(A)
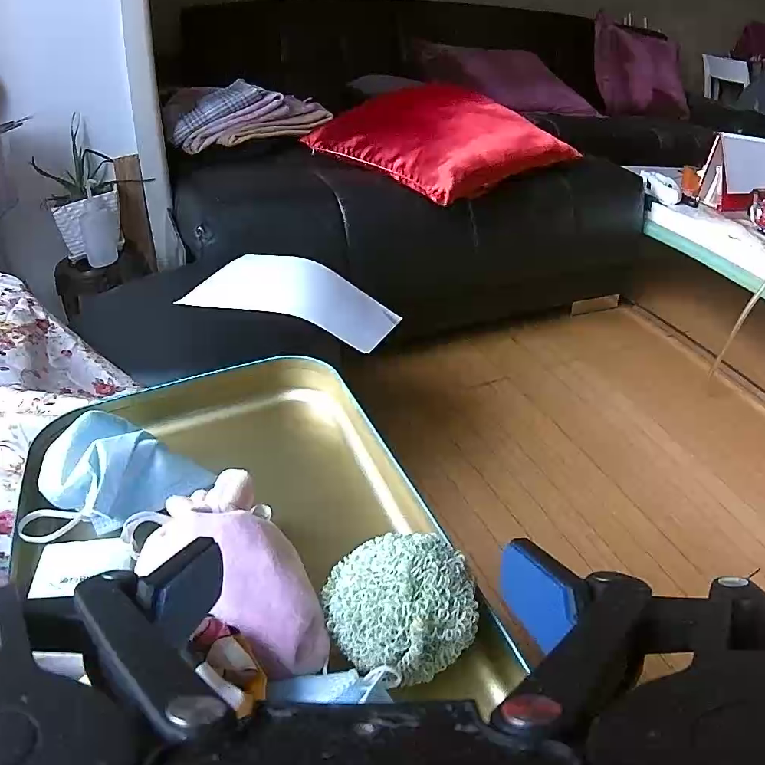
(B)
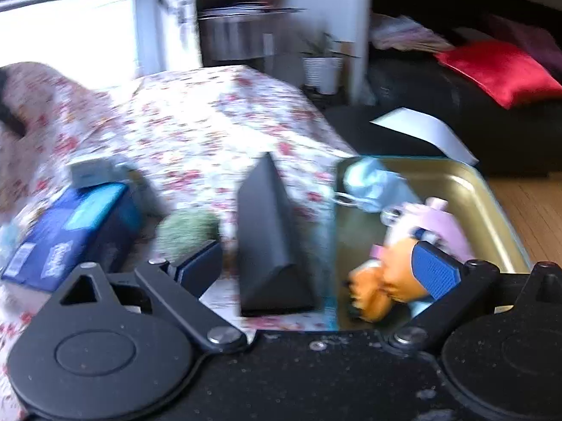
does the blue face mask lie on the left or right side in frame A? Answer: left
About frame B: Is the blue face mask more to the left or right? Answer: right
